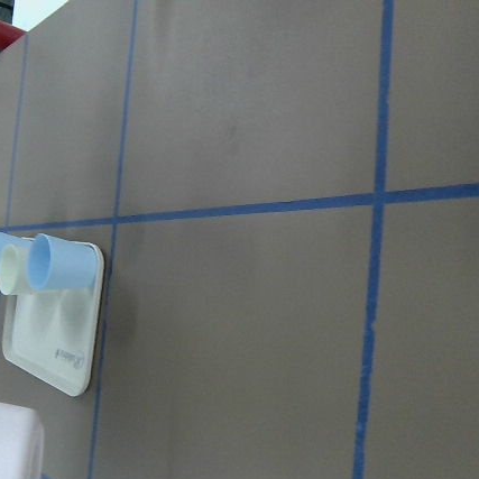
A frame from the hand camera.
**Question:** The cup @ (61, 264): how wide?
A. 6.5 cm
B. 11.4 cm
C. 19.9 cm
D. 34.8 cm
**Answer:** A. 6.5 cm

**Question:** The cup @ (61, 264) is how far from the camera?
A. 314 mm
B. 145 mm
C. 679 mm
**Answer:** C. 679 mm

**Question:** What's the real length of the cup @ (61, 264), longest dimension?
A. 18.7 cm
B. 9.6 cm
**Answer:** B. 9.6 cm

